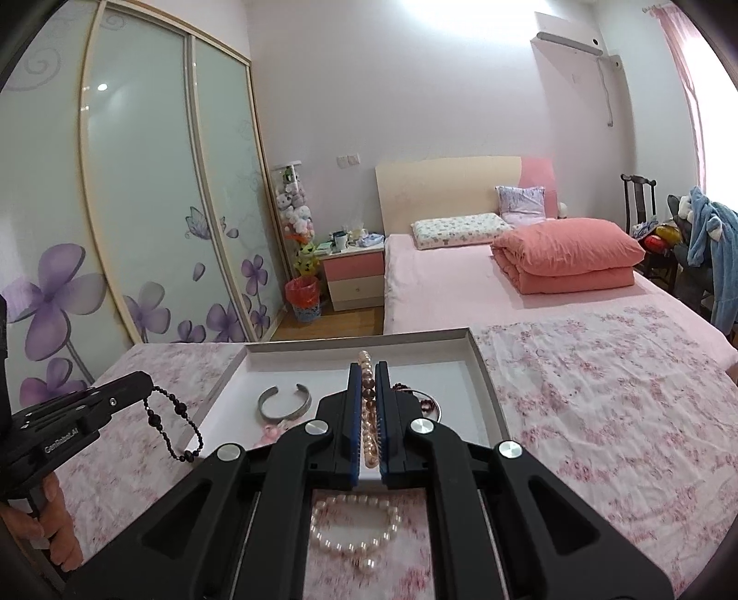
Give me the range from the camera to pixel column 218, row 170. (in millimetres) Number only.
1464
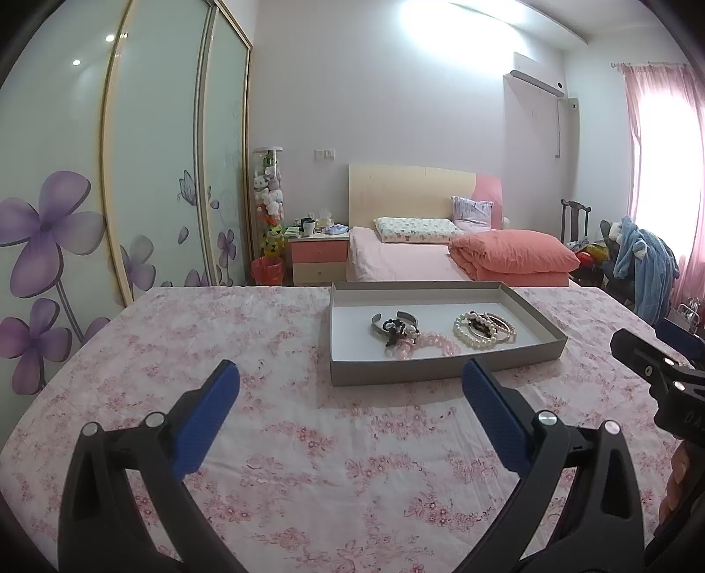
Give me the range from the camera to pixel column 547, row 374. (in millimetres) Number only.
273
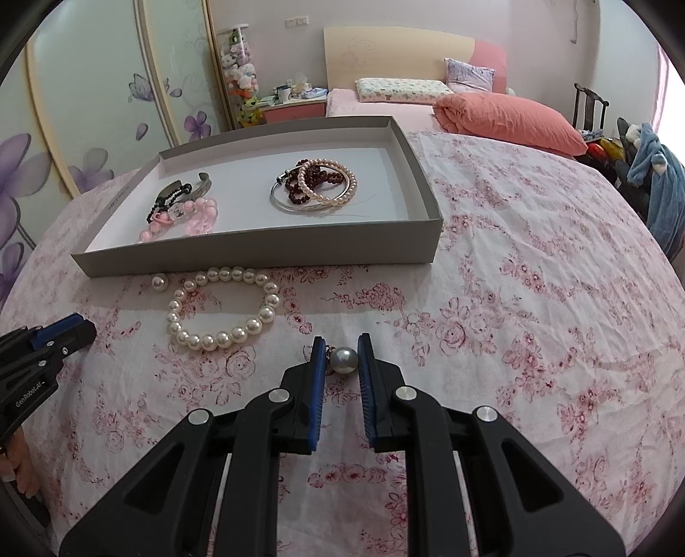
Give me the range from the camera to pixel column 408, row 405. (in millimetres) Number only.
71
